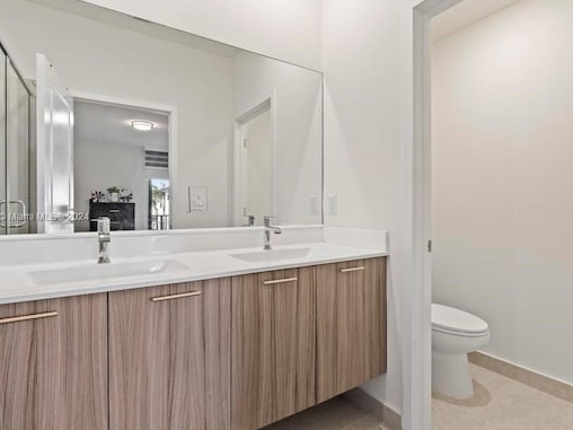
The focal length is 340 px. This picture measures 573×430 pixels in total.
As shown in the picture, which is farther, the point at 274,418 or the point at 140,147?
the point at 140,147

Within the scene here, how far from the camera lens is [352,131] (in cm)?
192

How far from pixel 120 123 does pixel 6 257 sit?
28.4 inches

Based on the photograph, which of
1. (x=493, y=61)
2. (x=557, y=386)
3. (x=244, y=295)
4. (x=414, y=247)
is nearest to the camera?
(x=244, y=295)

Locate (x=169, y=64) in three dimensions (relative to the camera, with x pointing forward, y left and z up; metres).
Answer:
(1.76, 0.59, 0.76)

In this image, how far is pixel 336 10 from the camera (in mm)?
2046

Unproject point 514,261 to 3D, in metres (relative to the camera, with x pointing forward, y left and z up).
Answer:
(2.13, -1.49, -0.30)

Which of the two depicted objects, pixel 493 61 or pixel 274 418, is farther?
pixel 493 61

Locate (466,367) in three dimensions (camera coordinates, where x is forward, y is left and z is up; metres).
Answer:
(1.90, -1.04, -0.88)

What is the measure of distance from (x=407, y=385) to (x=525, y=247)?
123 centimetres

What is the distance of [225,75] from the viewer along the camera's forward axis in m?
1.91

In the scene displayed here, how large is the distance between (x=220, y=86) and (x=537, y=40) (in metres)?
1.95

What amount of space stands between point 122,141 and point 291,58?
1.10 m

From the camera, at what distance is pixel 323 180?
2.15 metres

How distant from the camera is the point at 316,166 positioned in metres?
2.17

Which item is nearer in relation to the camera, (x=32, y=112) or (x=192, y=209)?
(x=32, y=112)

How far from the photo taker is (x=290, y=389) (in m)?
1.41

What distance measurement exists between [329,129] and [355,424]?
1.65 meters

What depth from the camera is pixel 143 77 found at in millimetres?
1697

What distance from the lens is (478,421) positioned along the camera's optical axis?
1.66 metres

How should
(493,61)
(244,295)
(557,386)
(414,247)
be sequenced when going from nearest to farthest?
(244,295)
(414,247)
(557,386)
(493,61)

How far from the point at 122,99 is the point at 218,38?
604mm

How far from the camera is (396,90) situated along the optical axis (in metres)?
1.64
